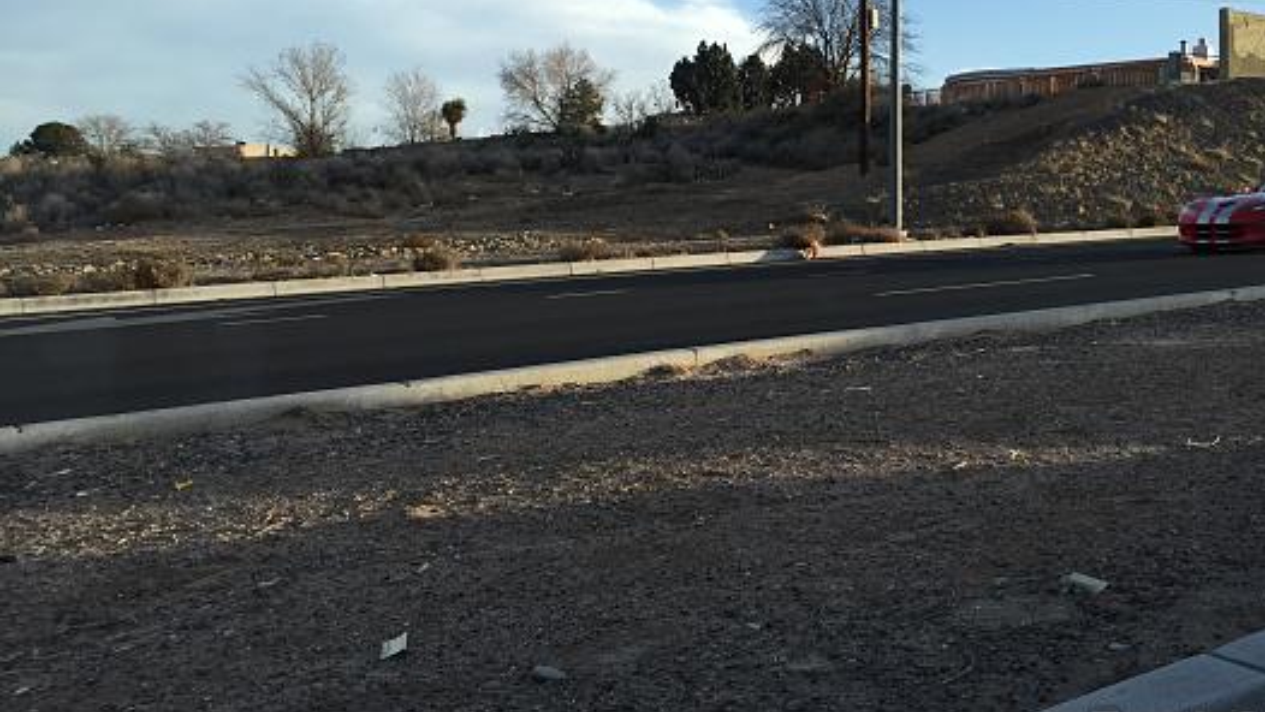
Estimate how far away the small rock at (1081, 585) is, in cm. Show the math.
Edges: (1061, 577), (1107, 591)
Actual span: about 16.3 cm
Apparent span = sqrt((1107 - 1061)^2 + (591 - 577)^2) = 48 px
Focal length: about 1230 px
Distance = focal length * actual span / apparent span = 1230 * 16.3 / 48 = 417.7 cm
